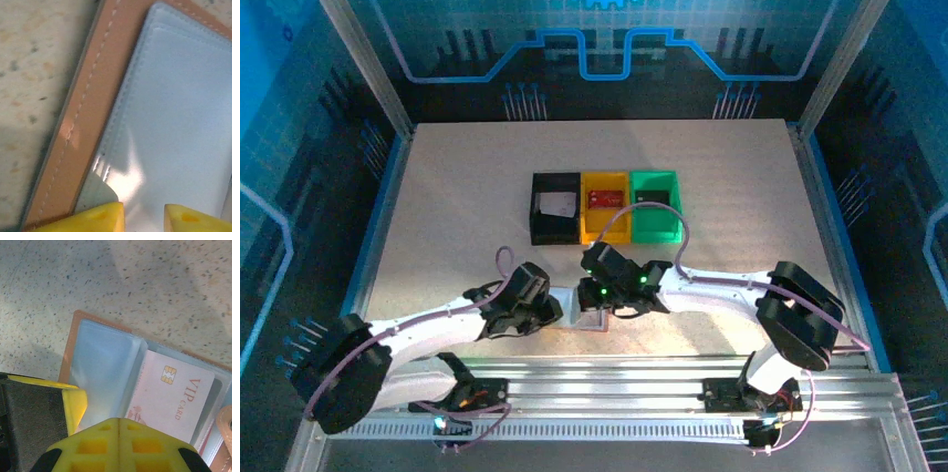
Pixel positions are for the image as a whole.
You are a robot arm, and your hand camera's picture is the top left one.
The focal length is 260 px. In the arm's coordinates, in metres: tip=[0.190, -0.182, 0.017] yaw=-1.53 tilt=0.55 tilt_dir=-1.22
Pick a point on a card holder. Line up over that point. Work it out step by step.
Card holder: pixel (92, 108)
Where the gripper would land: (139, 213)
Offset right in the image ≈ -0.014 m
Offset up in the image ≈ 0.041 m
Image right, in the arm's axes = (cos(yaw), sin(yaw)) = (cos(-1.53), sin(-1.53)) = (0.041, -0.999)
Image up, in the arm's axes = (-sin(yaw), cos(yaw)) = (0.999, 0.041)
Move = offset right * image right + offset up * image up = -0.014 * (0.041, -0.999) + 0.041 * (0.999, 0.041) = (0.040, 0.016) m
Goal = tip + move = (0.190, -0.182) + (0.040, 0.016) = (0.230, -0.166) m
Distance to move = sqrt(0.040^2 + 0.016^2) = 0.043 m
Lined up before the move (within 0.02 m)? 0.043 >= 0.02, so no
